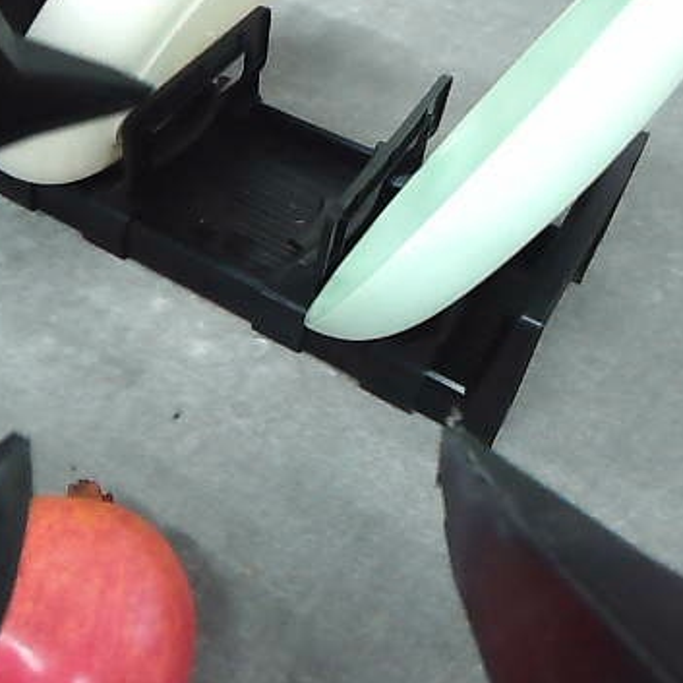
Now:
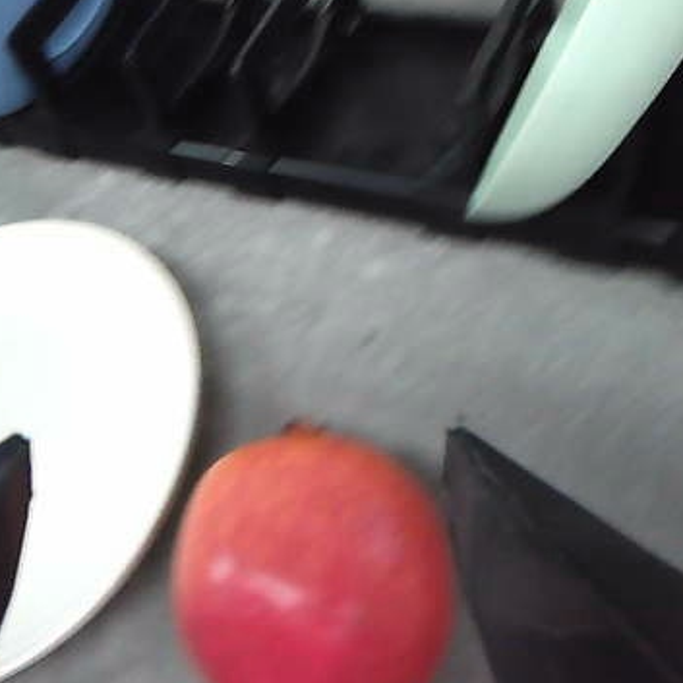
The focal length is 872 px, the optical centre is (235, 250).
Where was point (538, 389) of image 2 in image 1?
[318, 503]
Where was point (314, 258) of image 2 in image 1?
[145, 321]
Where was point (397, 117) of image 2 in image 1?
[258, 210]
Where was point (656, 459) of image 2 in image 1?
[403, 593]
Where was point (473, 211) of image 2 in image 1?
[310, 320]
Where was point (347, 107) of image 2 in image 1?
[214, 187]
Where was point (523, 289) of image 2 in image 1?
[328, 404]
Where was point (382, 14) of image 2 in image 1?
[269, 112]
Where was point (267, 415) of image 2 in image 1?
[57, 465]
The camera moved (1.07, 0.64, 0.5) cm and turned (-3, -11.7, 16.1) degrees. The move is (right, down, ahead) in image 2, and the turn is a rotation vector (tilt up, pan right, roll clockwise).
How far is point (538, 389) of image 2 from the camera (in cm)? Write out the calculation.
Same point in image 1: (318, 503)
Lens distortion: small
Corrected for the turn = (318, 503) rotated by (3, 11.7, -16.1) degrees = (564, 406)
Parallax in x = 564 - 538 = 26 px
Pixels from centre = 564 - 235 = 329 px
Depth = (focal length · move right - pixels from centre · move ahead) / parallax = (872 · 1.07 - 329 · 0.5) / 26 = (933.04 - 164.5) / 26 = 768.54 / 26 = 29.6 cm
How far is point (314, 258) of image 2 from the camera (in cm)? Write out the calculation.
Same point in image 1: (145, 321)
Lens distortion: small
Corrected for the turn = (145, 321) rotated by (3, 11.7, -16.1) degrees = (338, 273)
Parallax in x = 338 - 314 = 24 px
Pixels from centre = 338 - 235 = 103 px
Depth = (focal length · move right - pixels from centre · move ahead) / parallax = (872 · 1.07 - 103 · 0.5) / 24 = (933.04 - 51.5) / 24 = 881.54 / 24 = 36.7 cm
